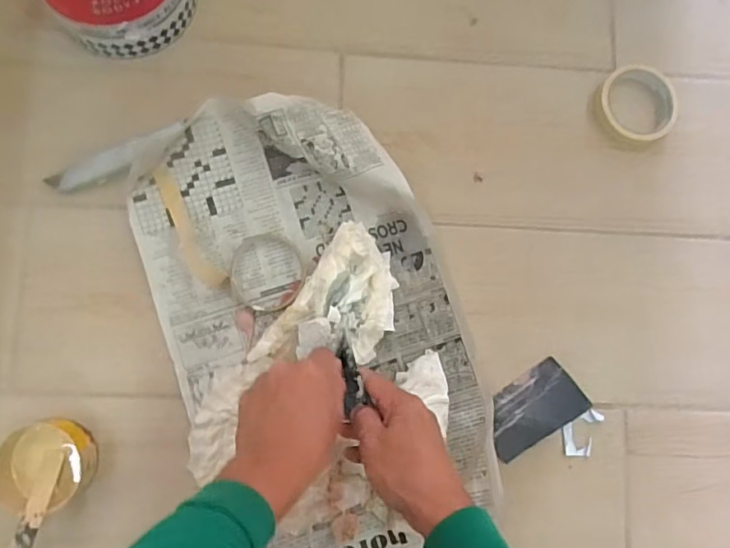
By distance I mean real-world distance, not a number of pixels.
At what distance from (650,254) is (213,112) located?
530 mm

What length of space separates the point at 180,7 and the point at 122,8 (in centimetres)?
7.7

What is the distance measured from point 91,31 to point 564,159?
540mm

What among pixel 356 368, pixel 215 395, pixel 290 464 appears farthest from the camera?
pixel 215 395

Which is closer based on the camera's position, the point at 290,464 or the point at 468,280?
the point at 290,464

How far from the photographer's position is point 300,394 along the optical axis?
42.9cm

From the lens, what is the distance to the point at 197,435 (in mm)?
567

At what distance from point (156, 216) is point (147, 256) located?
4.3 centimetres

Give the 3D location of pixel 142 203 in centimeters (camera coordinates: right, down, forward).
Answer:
(-23.8, -7.5, 58.3)

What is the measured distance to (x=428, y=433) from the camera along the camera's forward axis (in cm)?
43.6

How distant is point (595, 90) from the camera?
66.0 centimetres

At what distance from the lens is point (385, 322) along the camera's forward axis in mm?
595

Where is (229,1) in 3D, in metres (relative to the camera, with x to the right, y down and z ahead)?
(-0.157, -0.317, 0.633)

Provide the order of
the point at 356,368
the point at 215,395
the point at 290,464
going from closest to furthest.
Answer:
the point at 290,464, the point at 356,368, the point at 215,395

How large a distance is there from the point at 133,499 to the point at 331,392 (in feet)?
0.92

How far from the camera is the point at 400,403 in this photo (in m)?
0.46

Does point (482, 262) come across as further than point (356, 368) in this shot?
Yes

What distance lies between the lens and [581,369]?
2.005 feet

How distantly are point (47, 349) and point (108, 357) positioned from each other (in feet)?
0.21

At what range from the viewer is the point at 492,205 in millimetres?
635

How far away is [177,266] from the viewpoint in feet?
1.93

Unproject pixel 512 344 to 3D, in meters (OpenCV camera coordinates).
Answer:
(0.166, 0.079, 0.612)

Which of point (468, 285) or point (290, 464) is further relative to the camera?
point (468, 285)
